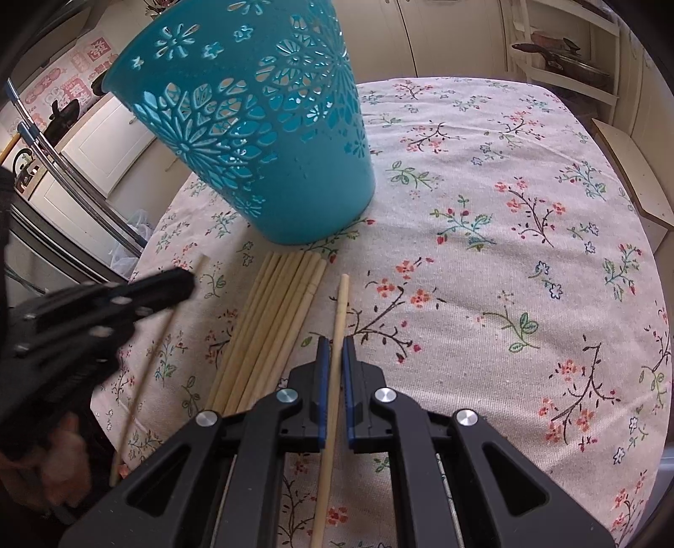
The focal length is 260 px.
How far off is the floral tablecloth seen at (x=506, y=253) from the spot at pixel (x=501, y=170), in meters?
approximately 0.074 m
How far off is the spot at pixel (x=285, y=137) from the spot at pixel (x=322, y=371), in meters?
approximately 0.100 m
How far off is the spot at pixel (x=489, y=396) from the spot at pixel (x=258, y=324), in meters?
approximately 0.132 m
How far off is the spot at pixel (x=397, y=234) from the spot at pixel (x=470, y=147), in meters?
approximately 0.106 m
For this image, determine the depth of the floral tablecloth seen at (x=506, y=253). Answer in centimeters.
approximately 12.2 cm
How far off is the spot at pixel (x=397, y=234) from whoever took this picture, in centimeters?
approximately 15.2 cm
